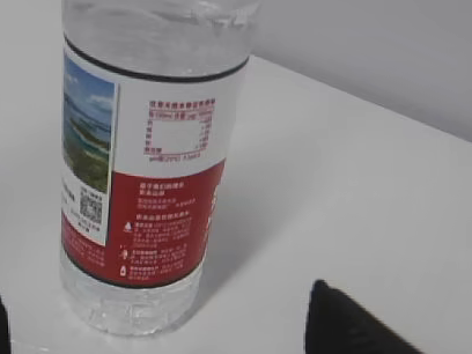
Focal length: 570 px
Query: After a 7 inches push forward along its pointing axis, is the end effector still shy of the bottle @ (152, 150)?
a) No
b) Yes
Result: a)
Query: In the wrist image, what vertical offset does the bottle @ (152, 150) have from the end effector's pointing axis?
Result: 0.6 inches up.
